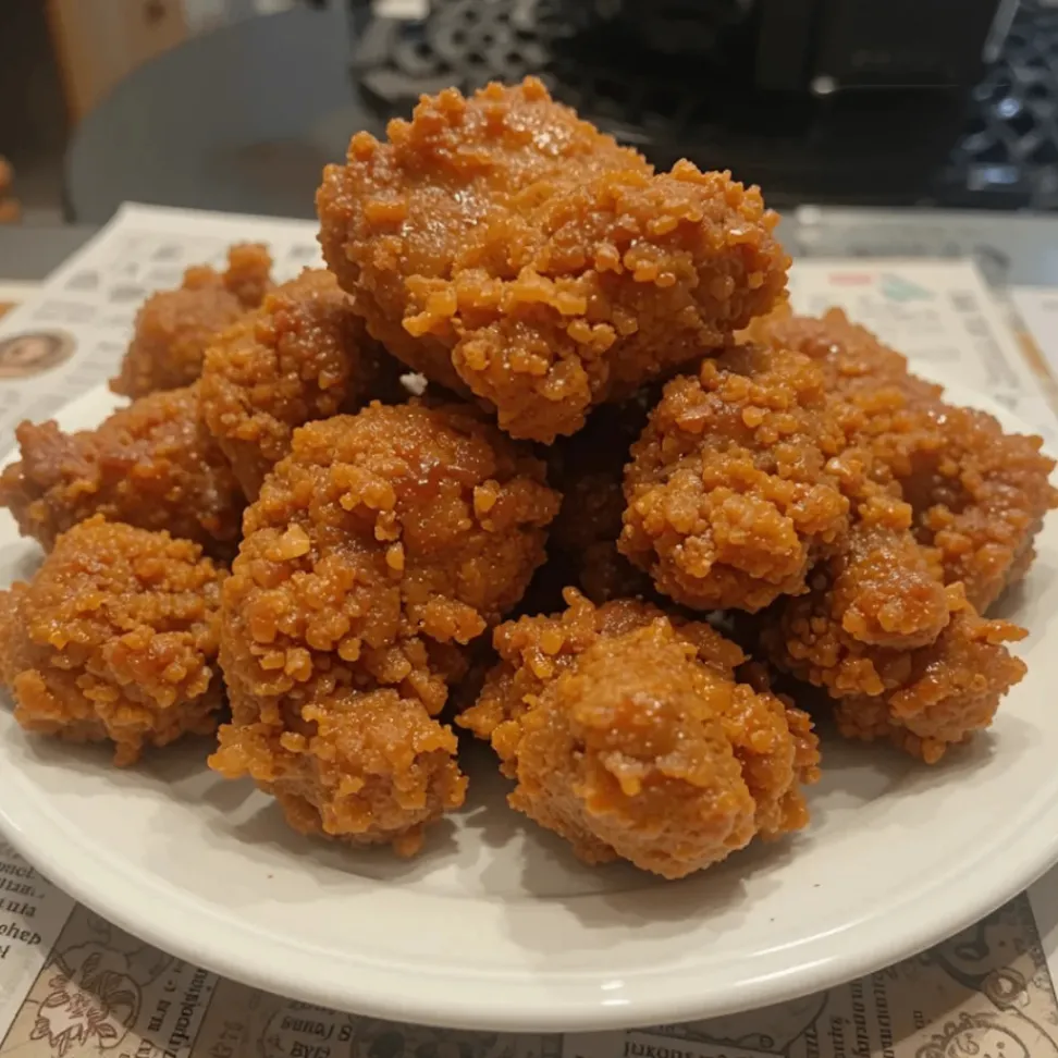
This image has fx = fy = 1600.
> How far is the fried chicken piece located at column 539, row 255 from where the picture was taken?
30.4 centimeters
> Compute the norm of the vector from the fried chicken piece located at column 539, row 255 to the spot at pixel column 967, row 889.
14.0 centimeters
> Please determine how far apart the spot at pixel column 443, row 885 and the spot at pixel column 506, row 234 are.
12.4 centimeters
